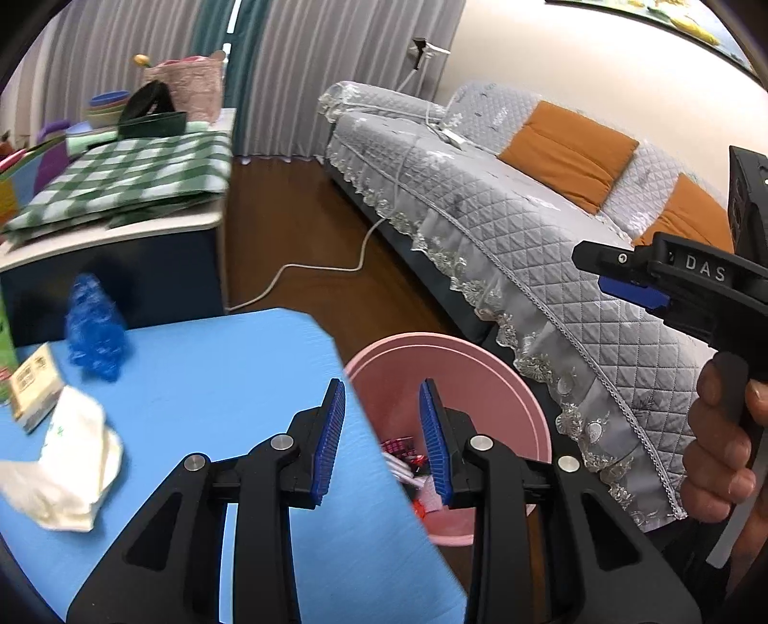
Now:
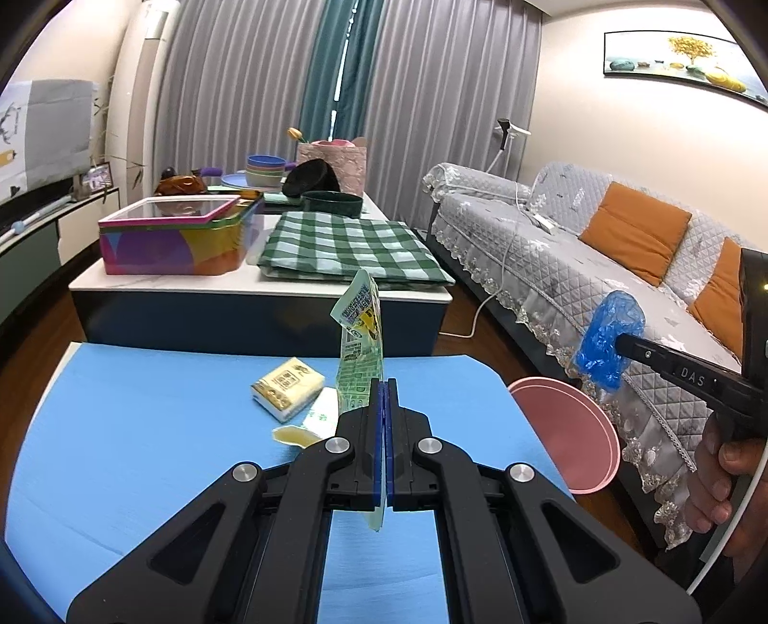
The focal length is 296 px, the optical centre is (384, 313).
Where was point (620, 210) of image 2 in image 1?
[549, 129]
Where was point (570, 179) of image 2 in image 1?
[491, 98]
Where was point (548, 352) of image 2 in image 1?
[453, 286]
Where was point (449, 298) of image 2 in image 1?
[212, 219]
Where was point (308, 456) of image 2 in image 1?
on the gripper
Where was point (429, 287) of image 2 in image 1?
[183, 207]
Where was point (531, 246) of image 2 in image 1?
[430, 157]
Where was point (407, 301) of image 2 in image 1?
[145, 237]
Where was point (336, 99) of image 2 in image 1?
[232, 25]
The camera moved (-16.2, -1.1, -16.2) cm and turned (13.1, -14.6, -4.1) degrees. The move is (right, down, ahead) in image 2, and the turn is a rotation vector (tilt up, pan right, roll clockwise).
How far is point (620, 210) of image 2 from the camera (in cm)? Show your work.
Same point in image 1: (549, 129)
Lens distortion: too large to triangulate
Depth by eye ~ 96.9 cm
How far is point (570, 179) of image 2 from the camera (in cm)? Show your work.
Same point in image 1: (491, 98)
Lens distortion: too large to triangulate
Depth by eye ~ 139.3 cm
